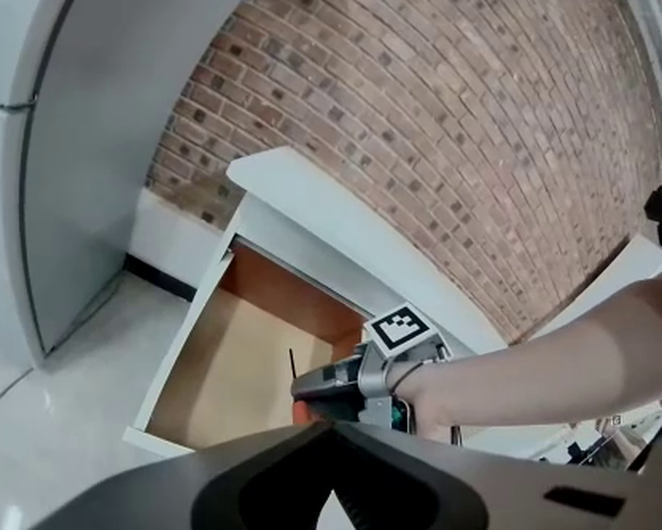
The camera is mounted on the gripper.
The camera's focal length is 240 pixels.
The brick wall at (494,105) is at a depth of 71.1 centimetres.
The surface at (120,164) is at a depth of 50.5 centimetres.
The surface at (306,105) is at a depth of 70.2 centimetres.
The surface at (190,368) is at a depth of 30.5 centimetres.
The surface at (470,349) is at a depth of 39.7 centimetres.
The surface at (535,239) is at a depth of 98.9 centimetres.
